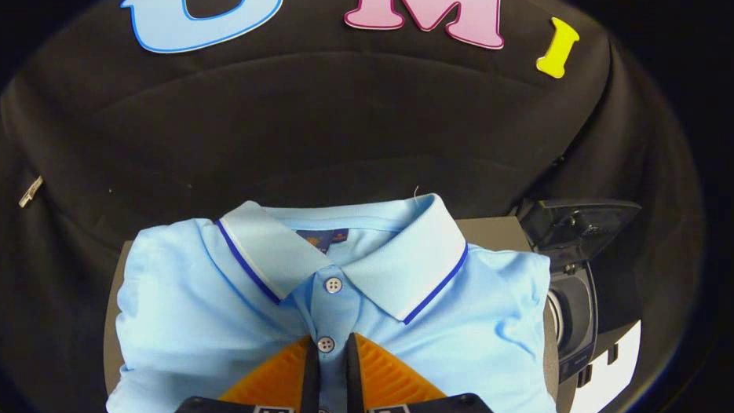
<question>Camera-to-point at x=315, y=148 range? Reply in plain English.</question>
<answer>In camera coordinates, the point at x=315, y=148 has a depth of 58.1 centimeters.</answer>
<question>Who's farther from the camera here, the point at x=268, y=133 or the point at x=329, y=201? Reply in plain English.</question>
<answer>Depth comparison of the point at x=268, y=133 and the point at x=329, y=201: the farther is the point at x=329, y=201.</answer>
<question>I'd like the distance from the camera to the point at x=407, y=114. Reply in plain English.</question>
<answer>The point at x=407, y=114 has a depth from the camera of 55.7 centimeters.</answer>
